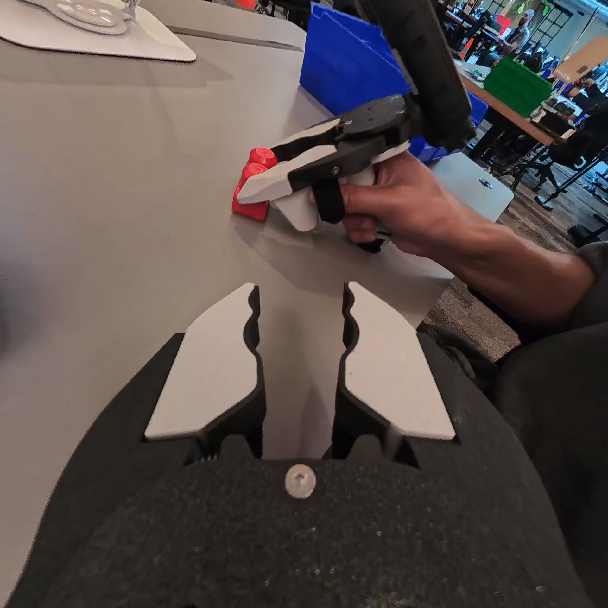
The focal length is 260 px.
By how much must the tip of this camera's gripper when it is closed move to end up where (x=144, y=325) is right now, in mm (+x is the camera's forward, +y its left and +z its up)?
(24, 103, -24)

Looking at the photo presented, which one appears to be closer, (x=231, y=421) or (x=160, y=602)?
(x=160, y=602)

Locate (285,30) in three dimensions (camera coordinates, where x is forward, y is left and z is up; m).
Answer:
(0.645, 0.047, 0.692)

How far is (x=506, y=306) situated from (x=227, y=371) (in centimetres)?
34.1

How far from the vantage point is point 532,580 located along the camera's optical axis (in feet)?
0.12

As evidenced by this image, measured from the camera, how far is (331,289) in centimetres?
23.9

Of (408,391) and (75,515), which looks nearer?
(75,515)

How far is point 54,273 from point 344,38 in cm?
49.3

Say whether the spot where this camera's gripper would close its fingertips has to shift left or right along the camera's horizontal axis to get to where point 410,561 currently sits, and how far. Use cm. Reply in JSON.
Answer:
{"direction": "right", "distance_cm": 1.8}

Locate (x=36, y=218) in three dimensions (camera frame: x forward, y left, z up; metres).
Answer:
(0.179, 0.188, 0.060)

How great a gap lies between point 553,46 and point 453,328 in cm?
598.1

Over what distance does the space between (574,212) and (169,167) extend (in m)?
4.84

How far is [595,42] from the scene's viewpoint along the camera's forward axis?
1.57 meters

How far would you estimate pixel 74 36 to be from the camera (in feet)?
1.00

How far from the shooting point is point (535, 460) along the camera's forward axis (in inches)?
8.54

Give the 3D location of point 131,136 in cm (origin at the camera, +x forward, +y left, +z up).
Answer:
(25.5, 17.3, 16.8)

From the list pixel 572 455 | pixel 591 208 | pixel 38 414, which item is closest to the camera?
pixel 38 414

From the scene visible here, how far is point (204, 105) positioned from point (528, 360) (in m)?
0.49

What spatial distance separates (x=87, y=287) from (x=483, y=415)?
8.54 inches

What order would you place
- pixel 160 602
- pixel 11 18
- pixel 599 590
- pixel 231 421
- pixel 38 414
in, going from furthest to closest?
1. pixel 11 18
2. pixel 599 590
3. pixel 38 414
4. pixel 231 421
5. pixel 160 602

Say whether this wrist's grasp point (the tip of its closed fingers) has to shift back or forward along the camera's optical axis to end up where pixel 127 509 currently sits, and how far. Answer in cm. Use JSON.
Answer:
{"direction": "back", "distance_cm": 9.8}

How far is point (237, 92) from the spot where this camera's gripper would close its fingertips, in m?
0.40

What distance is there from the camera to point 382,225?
0.820 ft

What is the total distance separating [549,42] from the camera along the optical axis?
4.11 meters

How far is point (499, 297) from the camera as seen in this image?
28.6 centimetres

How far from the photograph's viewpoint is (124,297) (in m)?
0.17

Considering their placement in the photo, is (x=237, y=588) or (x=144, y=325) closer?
(x=237, y=588)
